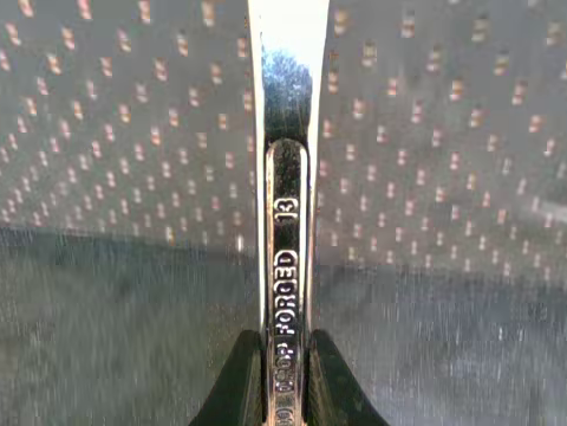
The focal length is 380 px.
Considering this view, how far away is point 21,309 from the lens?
10.28 inches

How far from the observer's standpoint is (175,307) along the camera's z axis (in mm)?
263

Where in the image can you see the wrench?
[286, 237]

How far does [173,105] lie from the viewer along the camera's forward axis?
0.624 feet

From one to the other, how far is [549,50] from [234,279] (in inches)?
8.47

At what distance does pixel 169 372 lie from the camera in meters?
0.24

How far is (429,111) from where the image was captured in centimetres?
17.6

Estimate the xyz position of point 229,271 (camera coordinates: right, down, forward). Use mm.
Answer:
(-39, 42, 276)

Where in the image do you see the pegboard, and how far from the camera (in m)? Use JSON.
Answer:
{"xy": [82, 118], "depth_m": 0.202}

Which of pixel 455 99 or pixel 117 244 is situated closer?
pixel 455 99

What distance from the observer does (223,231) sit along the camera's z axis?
267mm

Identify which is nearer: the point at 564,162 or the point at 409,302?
the point at 564,162

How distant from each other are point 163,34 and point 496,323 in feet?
0.85

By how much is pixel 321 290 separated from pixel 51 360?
0.606 ft

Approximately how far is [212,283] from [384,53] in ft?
0.61

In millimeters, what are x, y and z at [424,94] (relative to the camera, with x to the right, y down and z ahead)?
(62, -52, 170)

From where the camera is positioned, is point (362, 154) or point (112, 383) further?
point (112, 383)

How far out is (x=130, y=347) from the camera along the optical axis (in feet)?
0.82

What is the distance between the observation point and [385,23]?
149 millimetres
